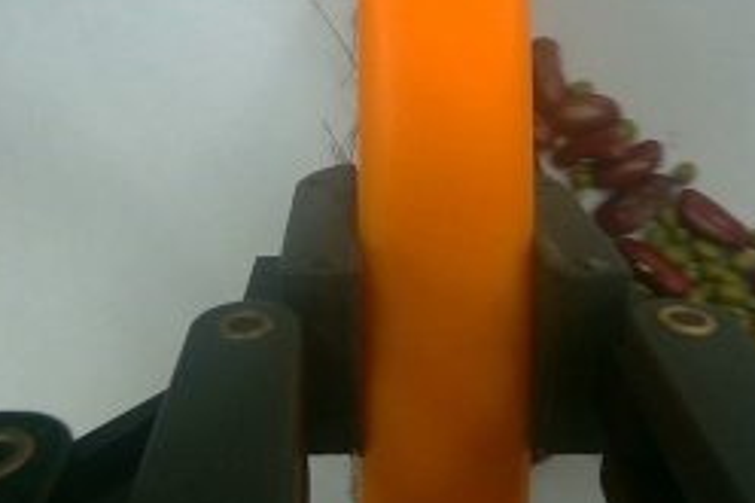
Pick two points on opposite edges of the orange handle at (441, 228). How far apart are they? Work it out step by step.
Physical size ~ 2.2 cm
Endpoints: (360, 228), (531, 228)
Size in pixels = 531 - 360 = 171 px
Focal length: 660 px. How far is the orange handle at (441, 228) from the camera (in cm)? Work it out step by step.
Depth = focal length * physical size / size in pixels = 660 * 2.2 / 171 = 8.5 cm
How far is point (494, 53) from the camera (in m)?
0.084
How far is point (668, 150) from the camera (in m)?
0.137
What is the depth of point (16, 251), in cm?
17.7
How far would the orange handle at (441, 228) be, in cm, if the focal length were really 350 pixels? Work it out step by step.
Depth = focal length * physical size / size in pixels = 350 * 2.2 / 171 = 4.5 cm
